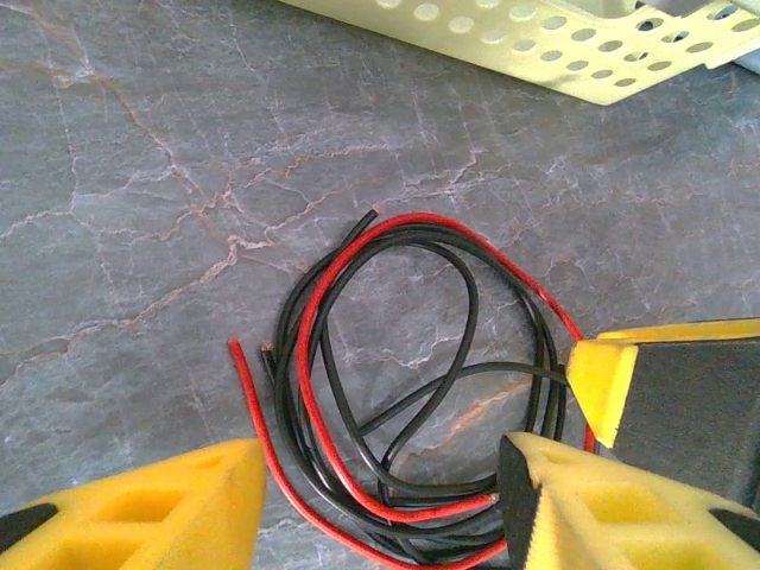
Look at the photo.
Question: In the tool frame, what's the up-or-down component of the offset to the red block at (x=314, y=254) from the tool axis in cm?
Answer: red block not visible

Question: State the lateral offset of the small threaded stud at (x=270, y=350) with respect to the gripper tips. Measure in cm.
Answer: small threaded stud not visible

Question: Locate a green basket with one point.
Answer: (x=536, y=42)

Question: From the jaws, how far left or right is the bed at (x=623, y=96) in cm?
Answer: not visible

